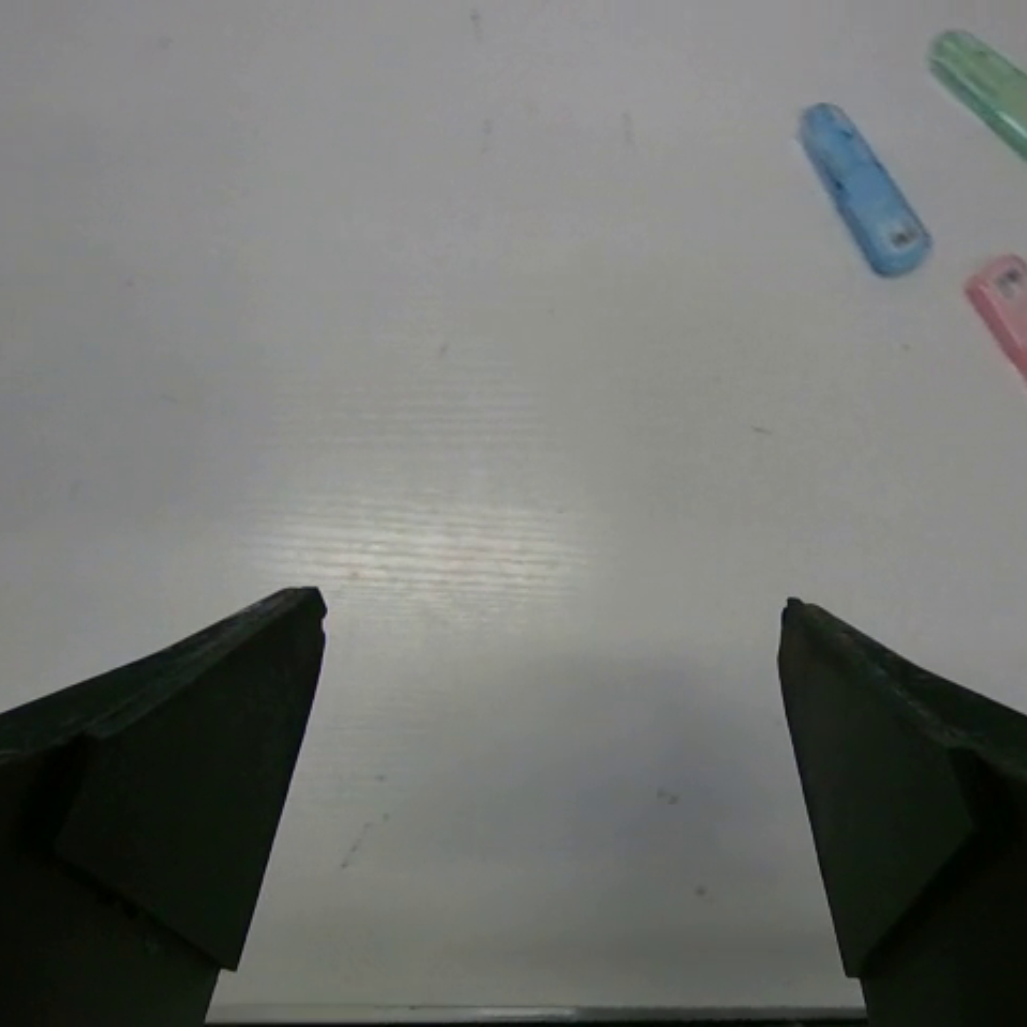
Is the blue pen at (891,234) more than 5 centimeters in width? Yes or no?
No.

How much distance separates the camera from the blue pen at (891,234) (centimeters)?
36.7 centimeters.

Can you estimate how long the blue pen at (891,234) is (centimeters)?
8.7 centimeters.

